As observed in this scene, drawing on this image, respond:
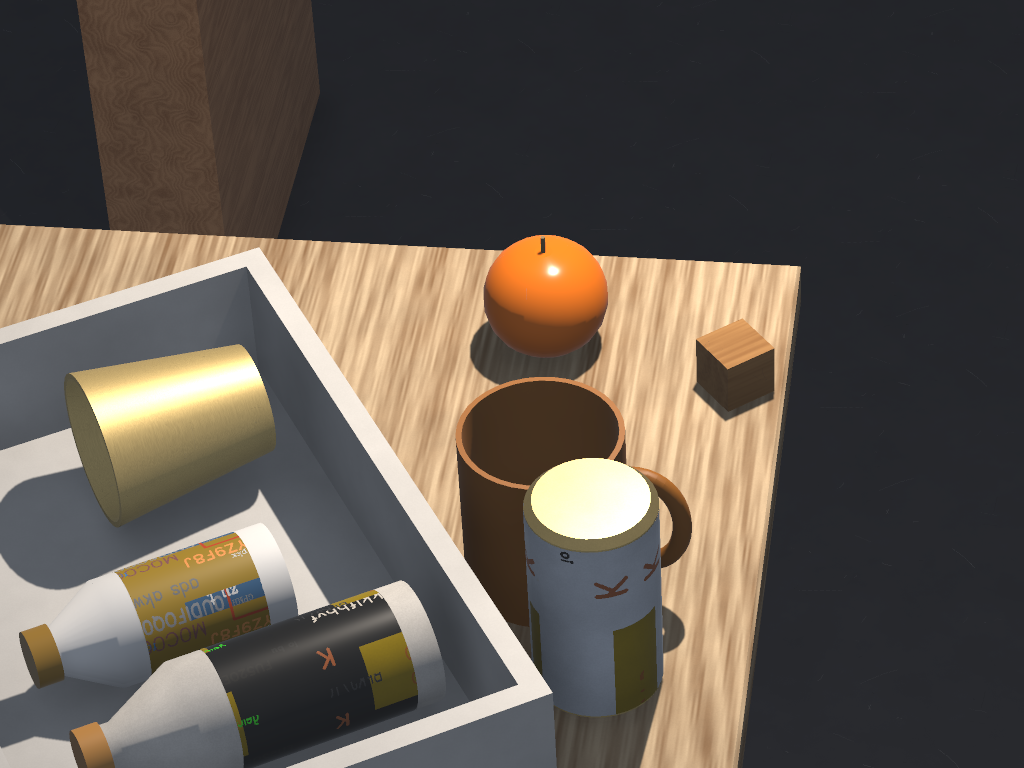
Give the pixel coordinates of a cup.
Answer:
(167, 426)

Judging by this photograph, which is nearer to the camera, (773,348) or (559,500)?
(559,500)

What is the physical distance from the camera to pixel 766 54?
3.763 meters

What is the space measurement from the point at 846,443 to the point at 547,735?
1.539m

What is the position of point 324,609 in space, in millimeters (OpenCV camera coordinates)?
(-92, 111, 1863)

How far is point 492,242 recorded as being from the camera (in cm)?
355.7

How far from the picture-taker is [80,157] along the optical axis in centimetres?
368.5

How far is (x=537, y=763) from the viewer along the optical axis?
1821 millimetres

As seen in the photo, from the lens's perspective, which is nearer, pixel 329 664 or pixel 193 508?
pixel 329 664

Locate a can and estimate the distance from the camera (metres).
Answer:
(595, 585), 1.820 metres

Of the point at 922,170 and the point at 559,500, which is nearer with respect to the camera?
the point at 559,500

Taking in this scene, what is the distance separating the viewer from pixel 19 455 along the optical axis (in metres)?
2.050

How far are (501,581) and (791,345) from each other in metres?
0.270

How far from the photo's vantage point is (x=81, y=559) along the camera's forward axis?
6.513 feet

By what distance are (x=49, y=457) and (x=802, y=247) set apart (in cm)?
158.1

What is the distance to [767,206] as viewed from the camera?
3.579 metres

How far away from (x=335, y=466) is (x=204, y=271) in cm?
13.5

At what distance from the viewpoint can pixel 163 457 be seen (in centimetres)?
196.0

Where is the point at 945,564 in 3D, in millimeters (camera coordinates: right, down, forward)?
(367, 153, 3200)
